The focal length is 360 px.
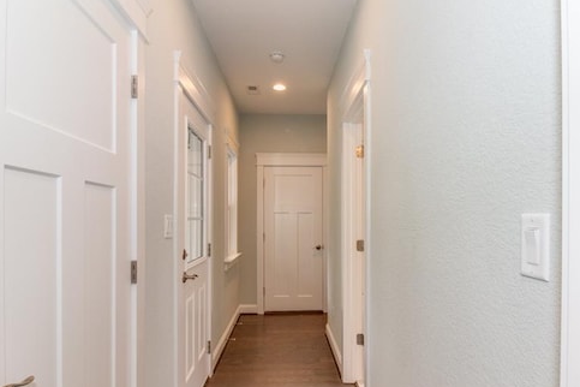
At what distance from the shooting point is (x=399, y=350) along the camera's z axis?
139 cm

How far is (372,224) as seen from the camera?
182cm

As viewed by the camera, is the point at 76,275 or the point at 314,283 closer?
the point at 76,275

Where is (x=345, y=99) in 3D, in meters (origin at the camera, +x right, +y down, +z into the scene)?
(0.41, -0.68, 2.69)

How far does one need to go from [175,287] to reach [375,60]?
1.55 m

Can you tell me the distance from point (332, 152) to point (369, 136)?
1.63 metres

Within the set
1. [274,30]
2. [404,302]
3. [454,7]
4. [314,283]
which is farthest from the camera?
[314,283]

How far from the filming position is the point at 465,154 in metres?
0.90

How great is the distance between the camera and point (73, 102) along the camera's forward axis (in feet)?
3.60

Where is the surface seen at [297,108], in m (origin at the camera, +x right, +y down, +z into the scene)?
(0.10, -1.07, 4.73)

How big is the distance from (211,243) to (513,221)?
2.54 metres

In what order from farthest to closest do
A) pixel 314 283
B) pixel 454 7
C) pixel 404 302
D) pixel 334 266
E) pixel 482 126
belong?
pixel 314 283
pixel 334 266
pixel 404 302
pixel 454 7
pixel 482 126

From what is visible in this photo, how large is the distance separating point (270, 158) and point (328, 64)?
74.1 inches

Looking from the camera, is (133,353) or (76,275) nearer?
(76,275)

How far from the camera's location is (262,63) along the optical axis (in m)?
3.31

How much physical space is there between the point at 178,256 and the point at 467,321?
60.2 inches

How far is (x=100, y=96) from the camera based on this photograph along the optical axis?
1.25 m

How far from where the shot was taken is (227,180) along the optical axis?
13.4 feet

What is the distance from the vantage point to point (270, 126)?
5.01 metres

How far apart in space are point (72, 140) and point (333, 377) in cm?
253

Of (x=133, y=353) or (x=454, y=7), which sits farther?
(x=133, y=353)

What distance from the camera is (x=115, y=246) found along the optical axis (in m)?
1.33

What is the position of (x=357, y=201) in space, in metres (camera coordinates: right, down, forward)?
(0.52, 0.06, 2.77)
